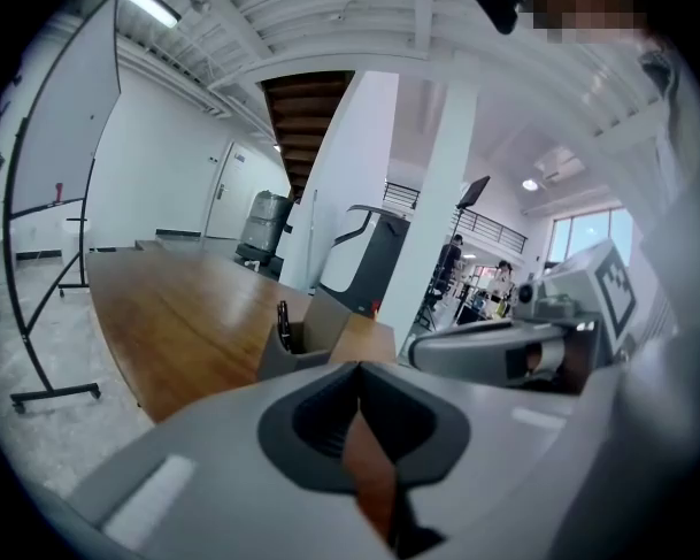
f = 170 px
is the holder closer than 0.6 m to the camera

yes

